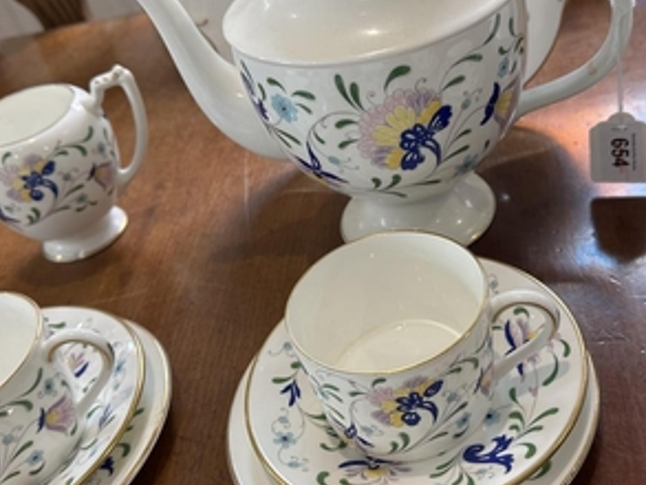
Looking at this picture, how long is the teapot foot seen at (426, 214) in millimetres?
75
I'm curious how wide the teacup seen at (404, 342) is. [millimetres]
93
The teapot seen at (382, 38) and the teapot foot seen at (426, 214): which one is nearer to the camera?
teapot
